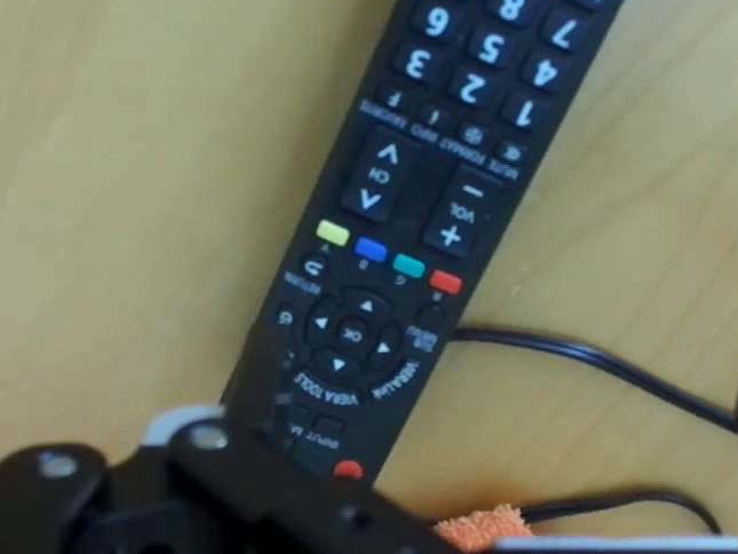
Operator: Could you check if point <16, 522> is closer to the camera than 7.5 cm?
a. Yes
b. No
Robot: b.
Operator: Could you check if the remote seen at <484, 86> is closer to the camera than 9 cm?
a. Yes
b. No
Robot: b.
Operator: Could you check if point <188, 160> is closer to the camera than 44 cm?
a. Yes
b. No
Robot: a.
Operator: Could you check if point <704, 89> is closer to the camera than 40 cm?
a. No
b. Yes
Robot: b.
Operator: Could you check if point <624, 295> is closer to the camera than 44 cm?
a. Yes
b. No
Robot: a.
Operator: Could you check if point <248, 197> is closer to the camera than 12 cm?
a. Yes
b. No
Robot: b.
